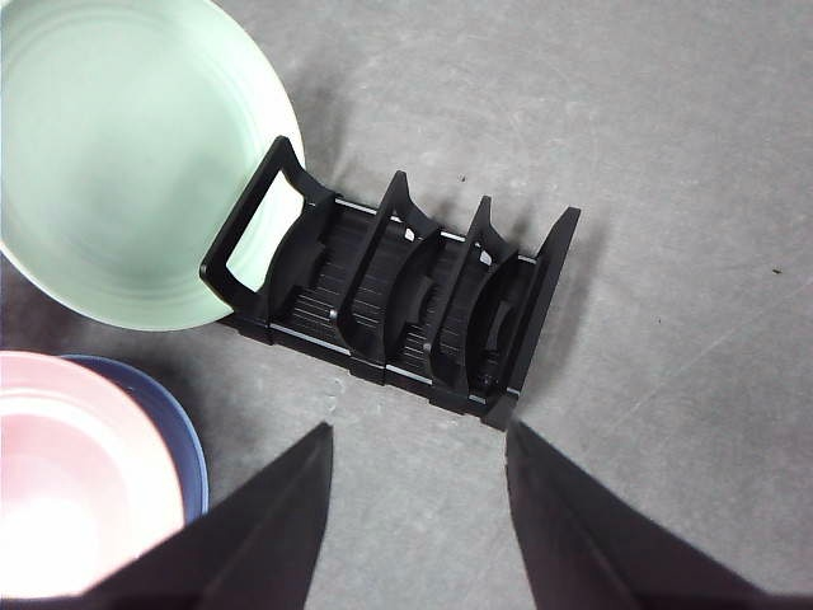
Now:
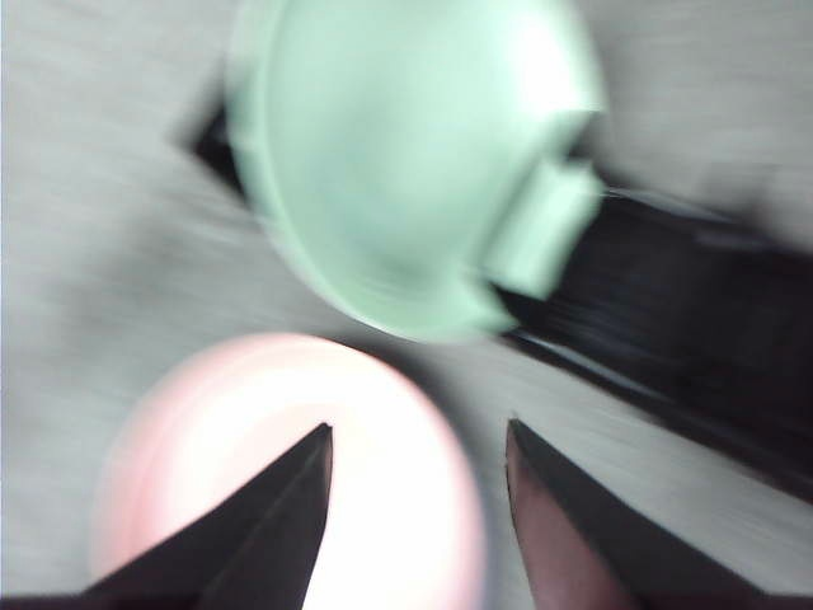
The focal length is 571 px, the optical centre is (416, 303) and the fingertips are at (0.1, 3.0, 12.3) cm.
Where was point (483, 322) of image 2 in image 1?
[223, 312]
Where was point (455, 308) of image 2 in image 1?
[199, 301]
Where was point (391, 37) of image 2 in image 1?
[118, 82]
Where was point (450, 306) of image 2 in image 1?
[194, 301]
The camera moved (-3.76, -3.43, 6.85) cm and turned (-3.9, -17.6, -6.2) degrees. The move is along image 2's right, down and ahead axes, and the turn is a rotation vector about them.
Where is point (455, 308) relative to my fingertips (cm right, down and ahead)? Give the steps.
Match in image 1: (199, 301)
Lens distortion: small
Corrected for the turn = (199, 301) rotated by (3.9, 17.6, 6.2) degrees = (387, 250)
Shift in x = 387 - 455 = -68 px
Pixels from centre = 387 - 416 = -29 px
Depth = (focal length * move right - pixels from centre * move ahead) / shift = (571 * (-3.76) - (-29) * 6.85) / (-68) = (-2146.96 - (-198.65)) / (-68) = -1948.31 / (-68) = 28.7 cm
Right of the camera = (x - centre x) * depth / focal length = (455 - 416) * 28.7 / 571 = 2.0 cm
Down from the camera = (y - centre y) * depth / focal length = (308 - 303) * 28.7 / 571 = 0.3 cm
From the fingertips = (right, down, depth) - fingertips = (2.0, 0.3, 28.7) - (0.1, 3.0, 12.3) = (1.9, -2.7, 16.4) cm
Between the fingers? no
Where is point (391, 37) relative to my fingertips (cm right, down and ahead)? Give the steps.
Match in image 1: (118, 82)
Lens distortion: small
Corrected for the turn = (118, 82) rotated by (3.9, 17.6, 6.2) degrees = (335, 40)
Shift in x = 335 - 391 = -56 px
Pixels from centre = 335 - 416 = -81 px
Depth = (focal length * move right - pixels from centre * move ahead) / shift = (571 * (-3.76) - (-81) * 6.85) / (-56) = (-2146.96 - (-554.85)) / (-56) = -1592.11 / (-56) = 28.4 cm
Right of the camera = (x - centre x) * depth / focal length = (391 - 416) * 28.4 / 571 = -1.2 cm
Down from the camera = (y - centre y) * depth / focal length = (37 - 303) * 28.4 / 571 = -13.2 cm
From the fingertips = (right, down, depth) - fingertips = (-1.2, -13.2, 28.4) - (0.1, 3.0, 12.3) = (-1.3, -16.2, 16.1) cm
Between the fingers? no
